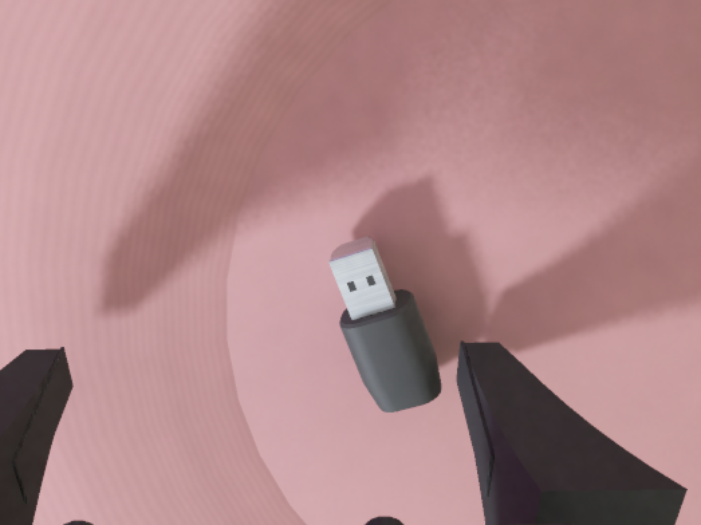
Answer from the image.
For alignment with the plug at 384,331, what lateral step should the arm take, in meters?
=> Right 0.02 meters
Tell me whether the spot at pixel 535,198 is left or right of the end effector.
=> Right
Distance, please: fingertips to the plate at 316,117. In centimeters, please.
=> ~5 centimeters
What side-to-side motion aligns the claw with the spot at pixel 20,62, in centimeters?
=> Left 4 centimeters
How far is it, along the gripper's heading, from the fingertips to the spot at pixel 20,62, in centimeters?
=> ~2 centimeters
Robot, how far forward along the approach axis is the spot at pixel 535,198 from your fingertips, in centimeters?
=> ~1 centimeter
